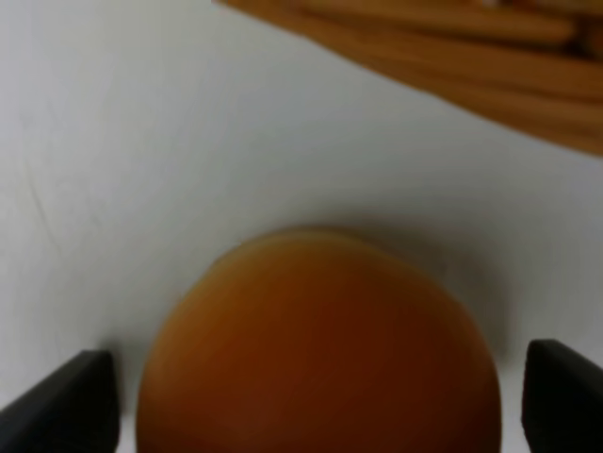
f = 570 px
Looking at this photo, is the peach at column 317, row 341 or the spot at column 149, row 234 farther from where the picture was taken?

the spot at column 149, row 234

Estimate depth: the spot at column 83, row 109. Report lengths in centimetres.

approximately 10.7 cm

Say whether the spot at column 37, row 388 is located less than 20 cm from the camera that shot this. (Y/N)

Y

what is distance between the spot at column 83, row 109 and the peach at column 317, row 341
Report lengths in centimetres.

approximately 6.2 cm

